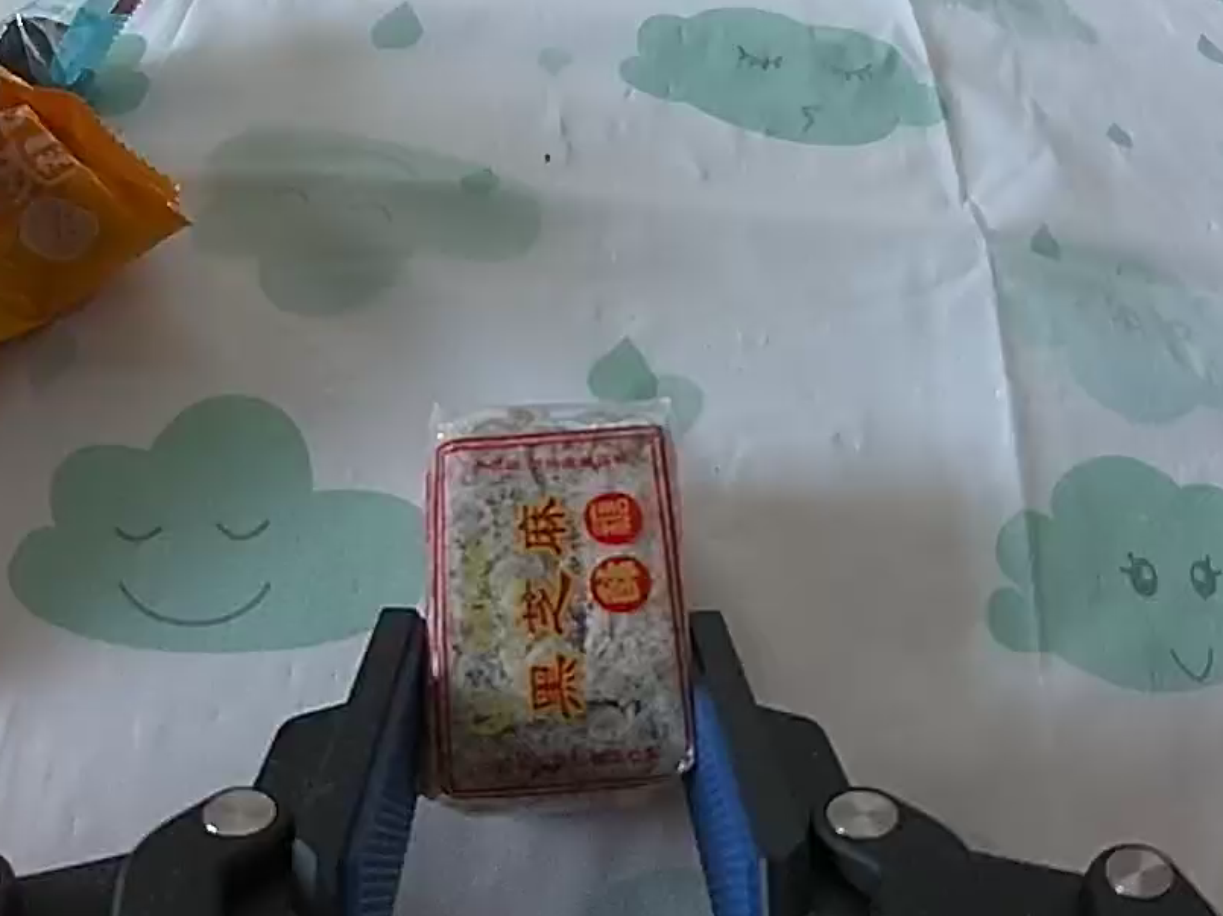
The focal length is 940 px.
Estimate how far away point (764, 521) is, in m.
0.139
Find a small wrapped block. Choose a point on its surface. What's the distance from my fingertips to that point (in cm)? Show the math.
Where the fingertips would meet: at (551, 647), depth ~ 12.9 cm
Small wrapped block: at (558, 625), depth ~ 10.7 cm
Ahead = object depth - fingertip depth = 10.7 - 12.9 = -2.2 cm
Right of the fingertips ~ 0.1 cm
Down from the fingertips ~ -0.9 cm
Distance = sqrt(ahead**2 + right**2 + down**2) = sqrt((-2.2)**2 + 0.1**2 + (-0.9)**2) = 2.4 cm
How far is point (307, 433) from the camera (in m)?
0.146
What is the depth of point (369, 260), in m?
0.165
